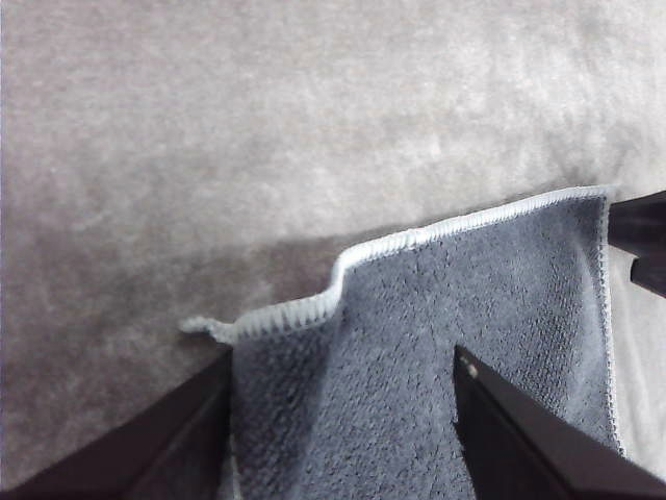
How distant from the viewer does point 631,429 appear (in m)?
0.273

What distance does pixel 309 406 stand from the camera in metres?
0.126

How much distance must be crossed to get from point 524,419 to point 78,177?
10.6 centimetres

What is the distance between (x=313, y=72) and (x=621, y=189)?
0.216 m

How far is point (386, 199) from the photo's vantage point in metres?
0.163

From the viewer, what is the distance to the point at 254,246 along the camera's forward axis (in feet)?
0.431

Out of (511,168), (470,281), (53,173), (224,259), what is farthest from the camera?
(511,168)

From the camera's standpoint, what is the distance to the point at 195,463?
9.2cm

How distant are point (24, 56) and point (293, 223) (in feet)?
0.242

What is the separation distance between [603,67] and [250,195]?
237 millimetres

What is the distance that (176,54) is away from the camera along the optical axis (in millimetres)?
120

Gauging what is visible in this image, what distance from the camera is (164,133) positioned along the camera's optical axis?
11.8cm

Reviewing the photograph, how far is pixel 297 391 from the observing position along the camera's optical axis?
4.58 inches

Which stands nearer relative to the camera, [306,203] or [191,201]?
[191,201]

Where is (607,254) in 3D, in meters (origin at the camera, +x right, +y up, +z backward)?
(0.142, -0.003, -0.260)

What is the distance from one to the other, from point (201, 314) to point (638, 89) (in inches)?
12.00

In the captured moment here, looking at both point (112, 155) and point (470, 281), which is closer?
point (112, 155)

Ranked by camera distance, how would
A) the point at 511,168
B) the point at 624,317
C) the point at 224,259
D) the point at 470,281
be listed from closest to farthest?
the point at 224,259, the point at 470,281, the point at 511,168, the point at 624,317

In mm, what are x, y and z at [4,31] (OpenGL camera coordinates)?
(-72, 46, -98)

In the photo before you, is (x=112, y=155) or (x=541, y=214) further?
(x=541, y=214)

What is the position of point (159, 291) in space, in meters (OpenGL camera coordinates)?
(-0.045, -0.010, -0.116)

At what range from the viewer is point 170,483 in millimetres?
82

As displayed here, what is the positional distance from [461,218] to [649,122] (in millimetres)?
206
